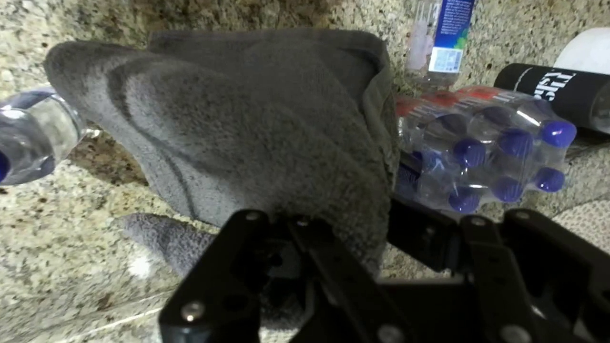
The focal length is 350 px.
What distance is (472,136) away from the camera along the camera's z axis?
1.351 feet

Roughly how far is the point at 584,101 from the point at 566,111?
0.078ft

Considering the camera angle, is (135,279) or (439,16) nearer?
(439,16)

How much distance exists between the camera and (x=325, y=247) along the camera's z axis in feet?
0.342

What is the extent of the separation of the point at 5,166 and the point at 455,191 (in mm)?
449

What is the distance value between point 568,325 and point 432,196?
366 millimetres

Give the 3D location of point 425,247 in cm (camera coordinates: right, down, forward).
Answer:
(4.0, 2.5, 11.8)

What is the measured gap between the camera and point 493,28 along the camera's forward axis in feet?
1.756

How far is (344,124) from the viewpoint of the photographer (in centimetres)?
14.9

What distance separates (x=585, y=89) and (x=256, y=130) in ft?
1.649

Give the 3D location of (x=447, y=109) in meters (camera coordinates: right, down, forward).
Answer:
(0.176, -0.079, 0.438)

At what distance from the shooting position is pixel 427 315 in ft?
0.278

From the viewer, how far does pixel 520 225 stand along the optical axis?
119mm

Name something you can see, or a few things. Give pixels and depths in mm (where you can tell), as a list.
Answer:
- clear bottle (36, 136)
- plastic-wrapped bottle pack (481, 152): 400 mm

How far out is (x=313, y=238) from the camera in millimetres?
111

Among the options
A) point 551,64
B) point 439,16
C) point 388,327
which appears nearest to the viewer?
point 388,327

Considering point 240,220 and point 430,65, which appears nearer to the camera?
point 240,220

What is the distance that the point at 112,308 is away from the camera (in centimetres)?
51.4
